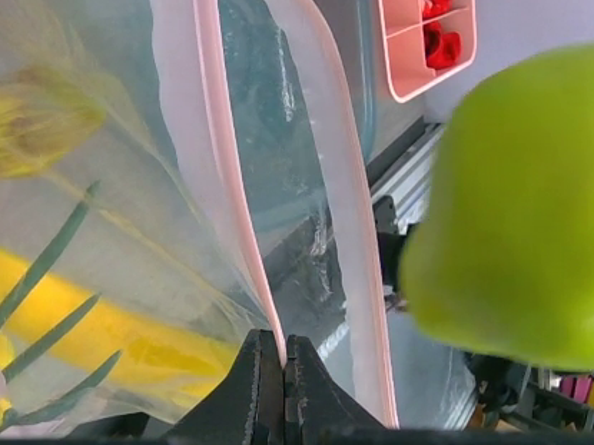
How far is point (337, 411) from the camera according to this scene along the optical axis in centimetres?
8.7

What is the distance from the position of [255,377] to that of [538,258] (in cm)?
6.2

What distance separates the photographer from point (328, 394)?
94mm

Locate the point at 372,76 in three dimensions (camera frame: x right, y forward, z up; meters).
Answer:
(0.075, 0.573, 0.144)

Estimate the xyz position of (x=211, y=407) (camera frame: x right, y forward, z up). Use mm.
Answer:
(-14, 88, -30)

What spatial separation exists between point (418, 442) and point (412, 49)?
664mm

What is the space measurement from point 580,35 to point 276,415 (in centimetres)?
76.5

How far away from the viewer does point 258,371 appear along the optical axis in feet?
0.348

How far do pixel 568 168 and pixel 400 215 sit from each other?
27.17 inches

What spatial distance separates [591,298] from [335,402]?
0.057 metres

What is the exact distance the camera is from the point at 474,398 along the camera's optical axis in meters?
1.113

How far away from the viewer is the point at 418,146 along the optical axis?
0.835 metres

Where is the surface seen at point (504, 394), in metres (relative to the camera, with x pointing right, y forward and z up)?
(0.406, 1.073, -0.336)

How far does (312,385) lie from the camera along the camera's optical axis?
0.321 feet

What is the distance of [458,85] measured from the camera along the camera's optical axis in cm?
83.5

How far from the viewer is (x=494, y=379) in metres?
1.063

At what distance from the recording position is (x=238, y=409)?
0.087m
